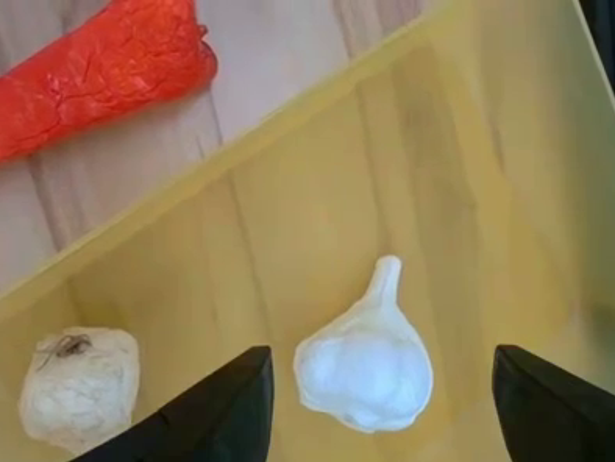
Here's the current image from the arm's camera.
If the image's left-right axis were kept as is, which side of the garlic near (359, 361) would the carrot be on: right or left?
Answer:
left
To get the carrot sliding toward the garlic, which side of it do I hit, left or right, camera view?
Answer:
left
What sign is the translucent yellow tray near (447, 161)'s horizontal offset from centre if rightward counts as positive, negative or positive?
Answer:
positive
For a loop over y counting down from height-1 in top-left-origin pixel coordinates, which is reached first, the garlic or the carrot?
Answer:
the garlic
